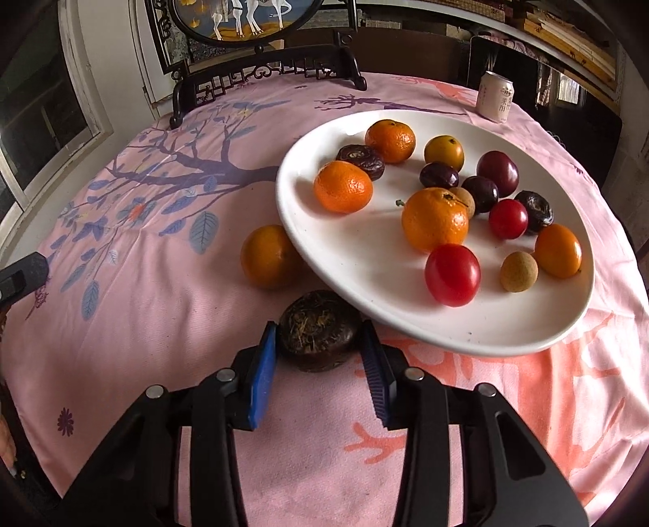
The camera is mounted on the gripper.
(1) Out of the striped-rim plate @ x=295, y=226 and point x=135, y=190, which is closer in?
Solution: Can't see any striped-rim plate
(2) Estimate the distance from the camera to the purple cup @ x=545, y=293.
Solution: Can't see any purple cup
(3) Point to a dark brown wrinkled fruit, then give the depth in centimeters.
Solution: x=319, y=330, 10.5 centimetres
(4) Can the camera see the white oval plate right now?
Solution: Yes
